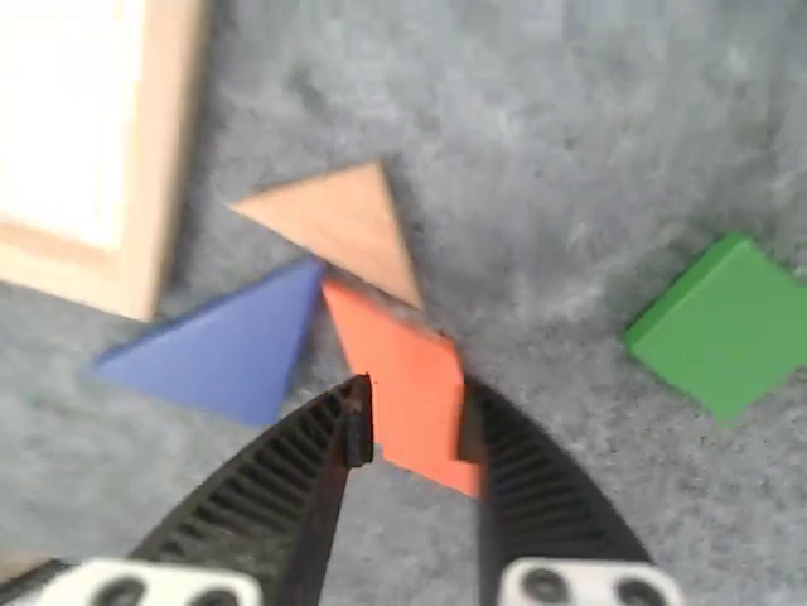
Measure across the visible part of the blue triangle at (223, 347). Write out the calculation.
Physical size: about 3.3 cm
Endpoints: (203, 304), (259, 424)
Size in pixels = sqrt((259 - 203)^2 + (424 - 304)^2) = 132 px
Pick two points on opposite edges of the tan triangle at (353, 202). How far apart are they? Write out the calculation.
Physical size: about 2.4 cm
Endpoints: (324, 258), (376, 161)
Size in pixels = sqrt((376 - 324)^2 + (258 - 161)^2) = 110 px
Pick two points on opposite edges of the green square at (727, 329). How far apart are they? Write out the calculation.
Physical size: about 3.5 cm
Endpoints: (678, 278), (778, 382)
Size in pixels = sqrt((778 - 678)^2 + (382 - 278)^2) = 144 px
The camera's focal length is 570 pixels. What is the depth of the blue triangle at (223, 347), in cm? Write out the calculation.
Distance from the camera = focal length * physical size / size in pixels = 570 * 3.3 / 132 = 14.2 cm
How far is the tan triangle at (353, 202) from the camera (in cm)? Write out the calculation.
Distance from the camera = focal length * physical size / size in pixels = 570 * 2.4 / 110 = 12.4 cm
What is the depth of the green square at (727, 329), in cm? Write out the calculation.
Distance from the camera = focal length * physical size / size in pixels = 570 * 3.5 / 144 = 13.9 cm
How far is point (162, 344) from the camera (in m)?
0.135
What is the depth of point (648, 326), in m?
0.132
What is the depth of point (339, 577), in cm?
17.4
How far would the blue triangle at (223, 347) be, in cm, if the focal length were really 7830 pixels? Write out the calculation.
Distance from the camera = focal length * physical size / size in pixels = 7830 * 3.3 / 132 = 195.8 cm
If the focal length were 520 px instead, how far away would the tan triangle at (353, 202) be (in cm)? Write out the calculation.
Distance from the camera = focal length * physical size / size in pixels = 520 * 2.4 / 110 = 11.3 cm
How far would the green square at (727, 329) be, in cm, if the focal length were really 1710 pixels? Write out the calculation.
Distance from the camera = focal length * physical size / size in pixels = 1710 * 3.5 / 144 = 41.6 cm
